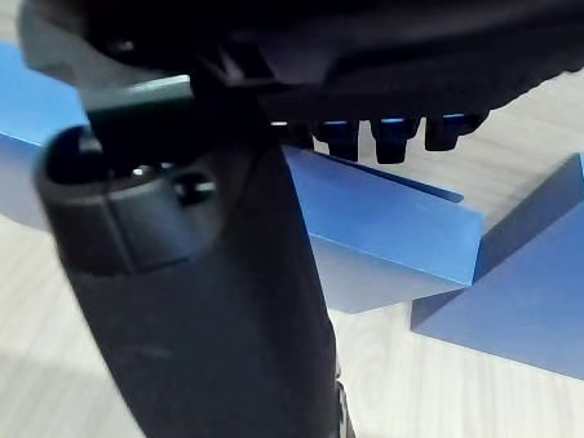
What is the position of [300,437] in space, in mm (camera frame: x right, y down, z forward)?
(2, 43, 76)

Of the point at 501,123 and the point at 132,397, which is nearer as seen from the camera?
the point at 132,397

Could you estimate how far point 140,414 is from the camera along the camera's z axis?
0.069 meters

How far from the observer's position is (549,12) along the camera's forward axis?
0.041m

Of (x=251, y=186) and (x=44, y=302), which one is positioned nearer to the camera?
(x=251, y=186)

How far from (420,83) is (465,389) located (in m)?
0.344

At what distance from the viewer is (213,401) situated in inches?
2.64

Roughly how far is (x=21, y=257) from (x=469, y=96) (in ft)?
1.211

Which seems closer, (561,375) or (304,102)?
(304,102)

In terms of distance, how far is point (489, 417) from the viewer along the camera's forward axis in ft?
1.023

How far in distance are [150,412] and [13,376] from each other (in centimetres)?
29.0

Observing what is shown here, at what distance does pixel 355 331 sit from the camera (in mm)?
335

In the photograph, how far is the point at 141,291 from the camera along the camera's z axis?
5.6 cm

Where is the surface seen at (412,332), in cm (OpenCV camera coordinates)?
(11.1, 10.5, 34.4)

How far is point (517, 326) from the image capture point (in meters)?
0.299

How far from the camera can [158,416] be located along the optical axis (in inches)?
2.72

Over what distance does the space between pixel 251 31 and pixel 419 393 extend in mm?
337

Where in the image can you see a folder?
(379,231)
